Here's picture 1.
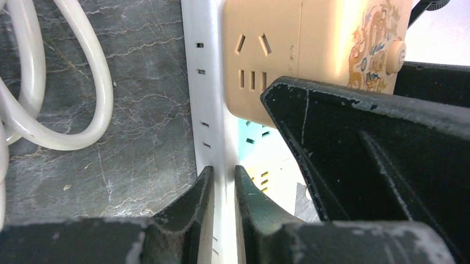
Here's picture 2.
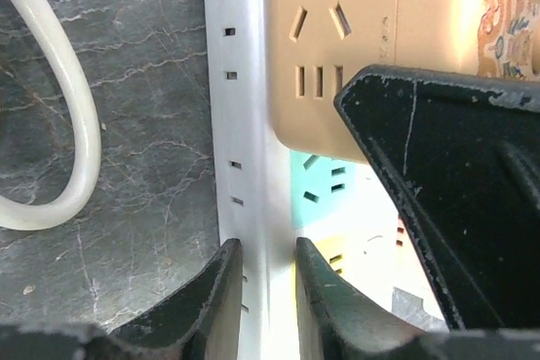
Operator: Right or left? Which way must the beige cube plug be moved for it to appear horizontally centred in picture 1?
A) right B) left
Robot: B)
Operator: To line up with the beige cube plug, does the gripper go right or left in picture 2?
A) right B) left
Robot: A)
